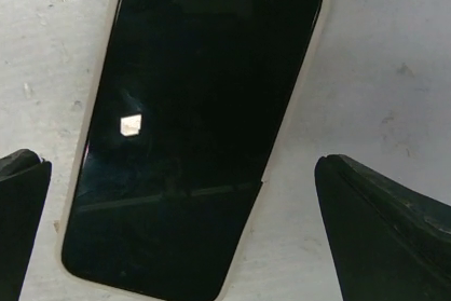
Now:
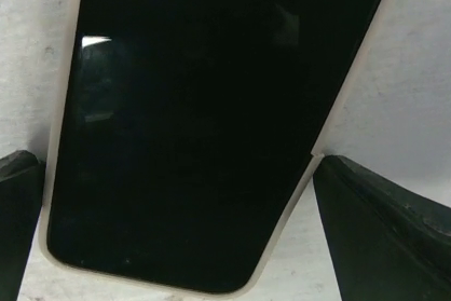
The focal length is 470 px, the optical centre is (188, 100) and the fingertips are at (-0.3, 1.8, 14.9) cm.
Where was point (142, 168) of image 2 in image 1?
[139, 192]
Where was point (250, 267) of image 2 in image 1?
[220, 281]
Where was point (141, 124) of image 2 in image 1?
[140, 157]
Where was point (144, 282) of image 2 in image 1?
[134, 294]
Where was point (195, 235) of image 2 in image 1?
[177, 250]
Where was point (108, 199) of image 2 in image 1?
[112, 216]
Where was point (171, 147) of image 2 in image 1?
[160, 175]
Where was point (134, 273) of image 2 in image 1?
[127, 286]
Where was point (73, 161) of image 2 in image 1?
[88, 185]
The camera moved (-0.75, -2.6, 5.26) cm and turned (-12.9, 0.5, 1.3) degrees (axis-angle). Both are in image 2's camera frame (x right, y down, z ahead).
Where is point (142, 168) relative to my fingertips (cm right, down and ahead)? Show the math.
Same point in image 1: (139, 192)
Lens distortion: small
Corrected for the turn = (139, 192) rotated by (12.9, -0.5, -1.3) degrees = (137, 86)
Disparity in y = 86 - 168 = -82 px
Pixels from centre = 86 - 100 = -14 px
Depth = (focal length × move down - pixels from centre × move ahead) / disparity = (470 × (-2.6) - (-14) × 5.26) / (-82) = (-1222 - (-73.64)) / (-82) = -1148.36 / (-82) = 14.0 cm
Right of the camera = (x - centre x) × depth / focal length = (142 - 188) × 14.0 / 470 = -1.4 cm
Down from the camera = (y - centre y) × depth / focal length = (168 - 100) × 14.0 / 470 = 2.0 cm
Offset = (right, down, depth) - fingertips = (-1.4, 2.0, 14.0) - (-0.3, 1.8, 14.9) = (-1.1, 0.2, -0.9) cm
Between the fingers? yes
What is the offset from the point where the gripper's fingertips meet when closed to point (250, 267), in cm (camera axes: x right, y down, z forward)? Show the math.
Same point in image 1: (220, 281)
Lens distortion: small
Corrected for the turn = (220, 281) rotated by (12.9, -0.5, -1.3) degrees = (217, 167)
Disparity in y = 167 - 267 = -100 px
Pixels from centre = 167 - 100 = 67 px
Depth = (focal length × move down - pixels from centre × move ahead) / disparity = (470 × (-2.6) - 67 × 5.26) / (-100) = (-1222 - 352.42) / (-100) = -1574.42 / (-100) = 15.7 cm
Right of the camera = (x - centre x) × depth / focal length = (250 - 188) × 15.7 / 470 = 2.1 cm
Down from the camera = (y - centre y) × depth / focal length = (267 - 100) × 15.7 / 470 = 5.6 cm
Offset = (right, down, depth) - fingertips = (2.1, 5.6, 15.7) - (-0.3, 1.8, 14.9) = (2.4, 3.8, 0.8) cm
Between the fingers? no
